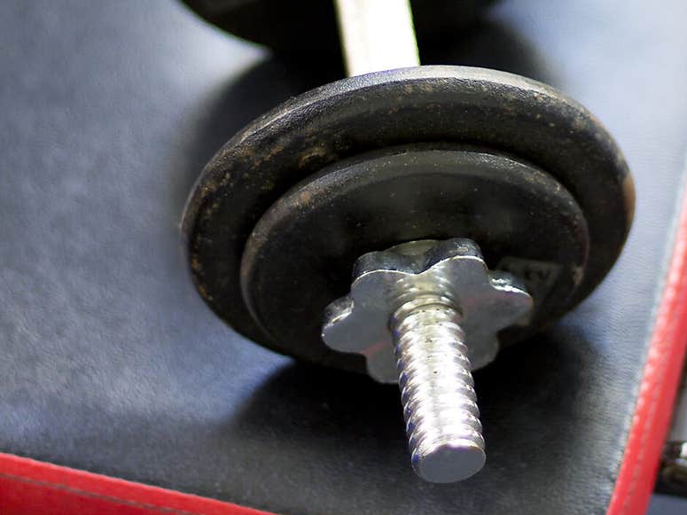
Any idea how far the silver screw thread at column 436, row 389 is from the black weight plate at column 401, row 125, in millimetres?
About 89 mm

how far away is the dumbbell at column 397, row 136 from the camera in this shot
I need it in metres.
About 0.709 m

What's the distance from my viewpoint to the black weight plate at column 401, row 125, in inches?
About 27.8 in

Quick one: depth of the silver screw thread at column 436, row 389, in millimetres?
About 694 mm

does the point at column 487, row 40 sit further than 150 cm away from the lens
Nope

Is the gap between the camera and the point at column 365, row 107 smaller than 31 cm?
Nope

